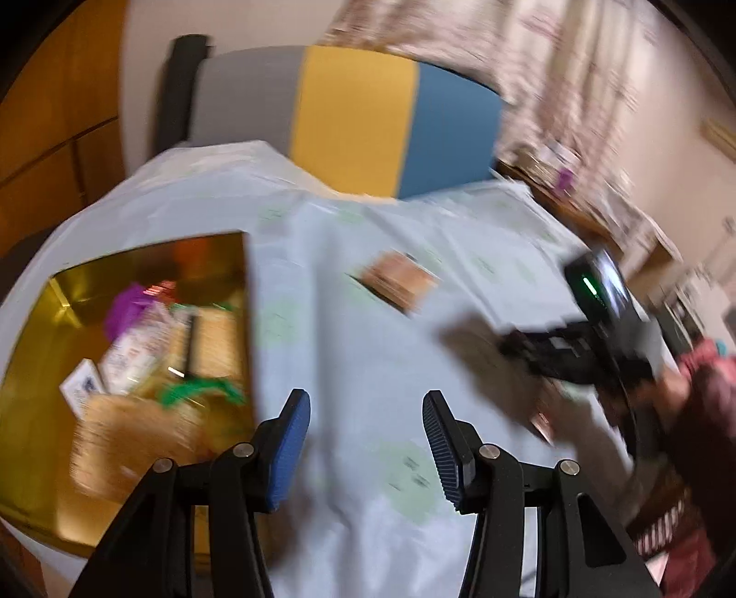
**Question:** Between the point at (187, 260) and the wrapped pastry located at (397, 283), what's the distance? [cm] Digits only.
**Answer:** 22.2

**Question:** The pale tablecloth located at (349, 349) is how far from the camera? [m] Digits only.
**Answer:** 0.245

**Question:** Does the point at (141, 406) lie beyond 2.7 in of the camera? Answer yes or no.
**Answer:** yes

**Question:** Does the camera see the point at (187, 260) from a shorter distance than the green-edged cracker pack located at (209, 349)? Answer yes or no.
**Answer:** no

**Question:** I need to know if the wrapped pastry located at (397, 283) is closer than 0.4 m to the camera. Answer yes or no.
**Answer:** yes

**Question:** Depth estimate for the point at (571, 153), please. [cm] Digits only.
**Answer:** 91.6

